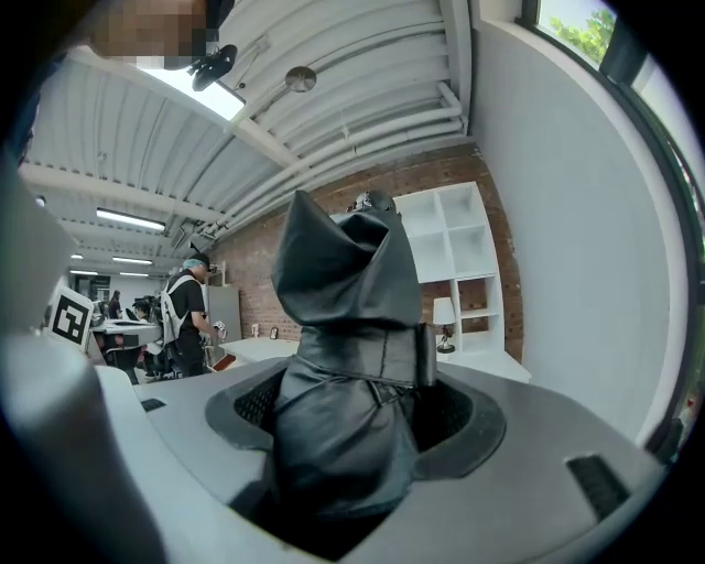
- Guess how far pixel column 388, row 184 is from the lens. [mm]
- 1477mm.
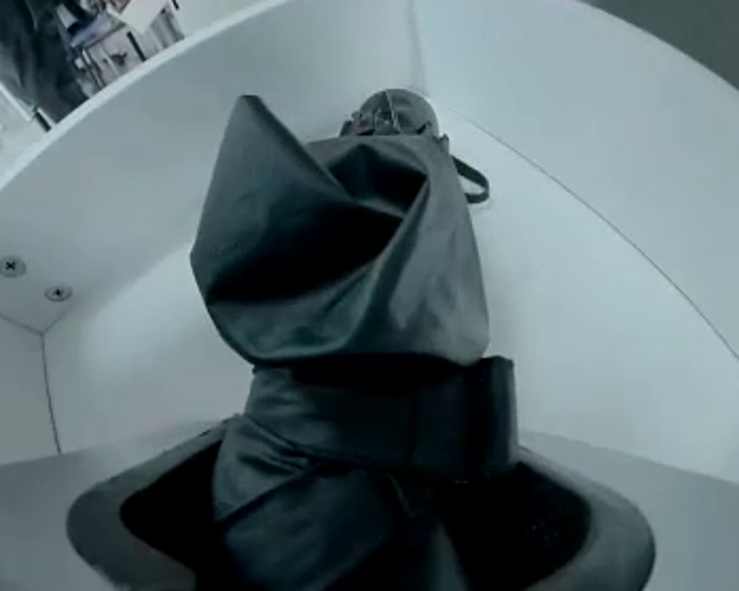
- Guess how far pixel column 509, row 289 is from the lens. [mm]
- 323mm.
